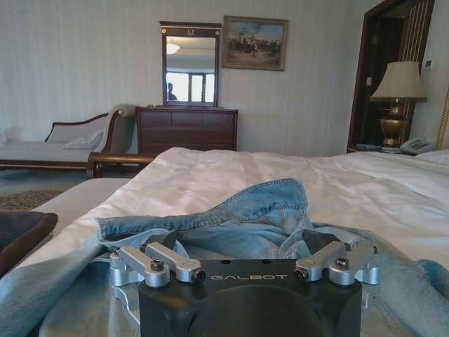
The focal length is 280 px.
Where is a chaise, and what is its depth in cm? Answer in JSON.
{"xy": [106, 133], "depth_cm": 291.4}
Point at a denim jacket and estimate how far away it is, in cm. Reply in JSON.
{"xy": [261, 222], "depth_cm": 61.2}
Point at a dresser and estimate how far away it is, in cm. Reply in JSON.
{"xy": [203, 129], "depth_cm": 320.8}
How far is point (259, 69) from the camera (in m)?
3.547
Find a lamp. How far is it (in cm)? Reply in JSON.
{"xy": [400, 87], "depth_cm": 227.7}
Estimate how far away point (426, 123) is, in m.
2.365
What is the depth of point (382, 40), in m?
3.347
